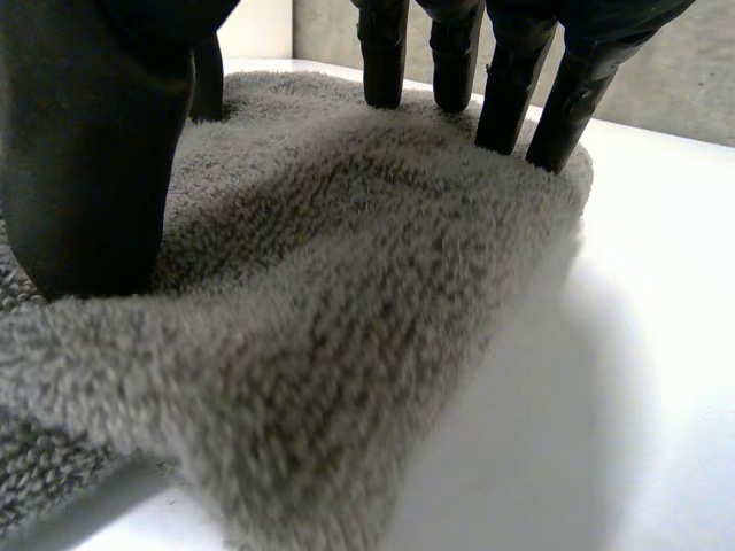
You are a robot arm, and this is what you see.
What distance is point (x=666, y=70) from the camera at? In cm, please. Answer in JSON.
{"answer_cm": 50.2}
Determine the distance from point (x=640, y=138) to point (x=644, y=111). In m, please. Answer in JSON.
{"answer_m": 0.056}
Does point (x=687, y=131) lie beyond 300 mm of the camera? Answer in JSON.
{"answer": true}
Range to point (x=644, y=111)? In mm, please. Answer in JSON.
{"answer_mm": 528}
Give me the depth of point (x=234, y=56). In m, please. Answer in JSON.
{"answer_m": 0.785}
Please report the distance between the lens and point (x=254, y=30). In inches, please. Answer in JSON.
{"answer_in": 31.3}
